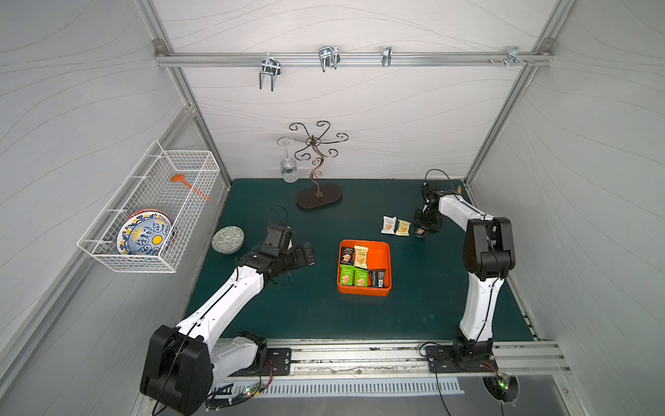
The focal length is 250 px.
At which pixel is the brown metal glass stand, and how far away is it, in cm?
(329, 195), 116.2 cm
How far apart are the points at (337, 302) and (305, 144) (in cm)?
56.8
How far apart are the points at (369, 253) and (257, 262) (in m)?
0.502
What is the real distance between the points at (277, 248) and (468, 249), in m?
0.464
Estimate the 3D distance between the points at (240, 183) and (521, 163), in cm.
119.1
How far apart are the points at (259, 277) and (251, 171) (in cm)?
77.0
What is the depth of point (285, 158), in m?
0.941
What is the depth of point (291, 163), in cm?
96.5
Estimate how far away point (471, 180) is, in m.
1.249
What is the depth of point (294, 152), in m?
0.857
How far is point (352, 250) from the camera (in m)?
0.962
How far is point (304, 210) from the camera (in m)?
1.121
